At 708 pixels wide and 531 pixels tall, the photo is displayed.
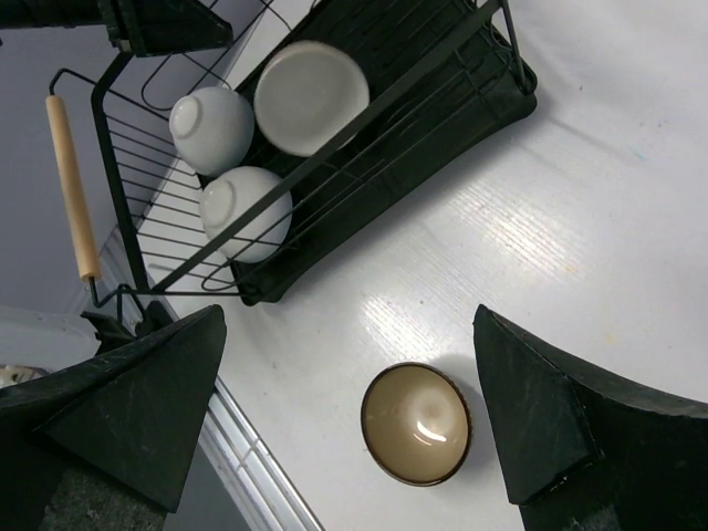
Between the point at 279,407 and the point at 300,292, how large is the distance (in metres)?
0.150

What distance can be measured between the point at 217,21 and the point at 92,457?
41.4cm

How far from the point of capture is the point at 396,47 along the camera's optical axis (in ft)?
1.697

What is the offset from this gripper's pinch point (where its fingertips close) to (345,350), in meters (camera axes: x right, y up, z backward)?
(-0.015, -0.086, -0.373)

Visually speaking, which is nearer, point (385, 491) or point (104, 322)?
point (385, 491)

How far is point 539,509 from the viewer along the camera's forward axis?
0.303 feet

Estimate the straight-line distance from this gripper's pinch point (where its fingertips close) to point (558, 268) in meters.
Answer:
0.331

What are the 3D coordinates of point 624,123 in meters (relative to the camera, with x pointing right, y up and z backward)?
(0.247, 0.131, -0.406)

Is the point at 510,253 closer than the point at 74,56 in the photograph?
Yes

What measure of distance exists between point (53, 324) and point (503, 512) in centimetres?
53.3

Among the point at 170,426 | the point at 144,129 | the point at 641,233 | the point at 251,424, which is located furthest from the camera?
the point at 144,129

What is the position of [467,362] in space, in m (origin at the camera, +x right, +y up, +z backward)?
(0.108, -0.103, -0.448)

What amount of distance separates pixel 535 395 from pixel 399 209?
16.80 inches

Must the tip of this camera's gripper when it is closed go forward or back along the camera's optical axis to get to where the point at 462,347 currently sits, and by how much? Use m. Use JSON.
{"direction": "forward", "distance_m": 0.303}

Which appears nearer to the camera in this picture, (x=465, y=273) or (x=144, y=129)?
(x=465, y=273)

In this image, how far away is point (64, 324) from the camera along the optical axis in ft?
1.702

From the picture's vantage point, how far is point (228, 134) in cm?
53.7

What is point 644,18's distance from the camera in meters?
0.409

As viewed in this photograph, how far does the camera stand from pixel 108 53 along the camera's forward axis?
62.7 cm

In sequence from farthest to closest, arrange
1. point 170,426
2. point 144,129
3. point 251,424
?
point 144,129
point 251,424
point 170,426

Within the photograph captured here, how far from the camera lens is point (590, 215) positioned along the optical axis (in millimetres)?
409

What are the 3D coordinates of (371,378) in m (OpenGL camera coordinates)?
(0.010, -0.134, -0.500)

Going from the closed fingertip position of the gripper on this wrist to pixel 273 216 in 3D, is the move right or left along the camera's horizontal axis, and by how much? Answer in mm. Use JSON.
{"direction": "left", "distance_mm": 94}

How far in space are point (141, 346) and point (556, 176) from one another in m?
0.421

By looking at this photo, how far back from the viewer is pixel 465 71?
462 millimetres

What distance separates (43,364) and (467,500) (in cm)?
49.2

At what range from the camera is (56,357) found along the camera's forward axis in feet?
1.660
